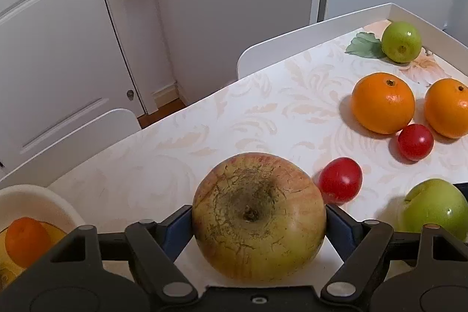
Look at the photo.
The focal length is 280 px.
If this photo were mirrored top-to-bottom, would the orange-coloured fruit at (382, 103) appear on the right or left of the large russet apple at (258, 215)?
Right

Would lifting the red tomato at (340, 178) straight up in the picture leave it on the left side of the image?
No

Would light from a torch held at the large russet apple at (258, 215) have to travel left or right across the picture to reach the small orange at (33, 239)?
Left

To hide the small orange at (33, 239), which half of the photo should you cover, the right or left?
Left

